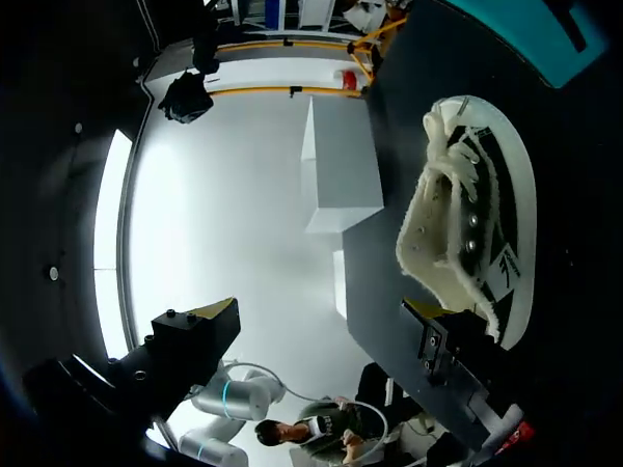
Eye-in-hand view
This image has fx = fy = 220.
Q1. I'm wondering how far the shoe at pixel 473,223 is from the white box at pixel 336,176. I need it in centimetres.
A1. 34.1 centimeters

Q2. How far is the spot at pixel 171,300 from me, looking through this camera? I need it in centimetres.
A2. 151.4 centimeters

Q3. Which one's further back, the spot at pixel 472,378 or the shoe at pixel 473,223?
A3. The shoe at pixel 473,223

Q4. What depth does the camera see the white box at pixel 336,176 at? I need it in centimetres.
A4. 43.6 centimeters

Q5. What's the camera's distance to the spot at pixel 458,65? I need it in centimetres.
A5. 16.1 centimeters

Q6. Looking at this photo, would you say the spot at pixel 272,313 is nearer to the camera than the spot at pixel 434,381?
A6. No

Q7. Is the spot at pixel 226,111 less than 90 centimeters from the camera?
A7. No

Q8. how far away is the spot at pixel 217,282 from the camera in this shot
I need it in centimetres.
A8. 156.9 centimeters

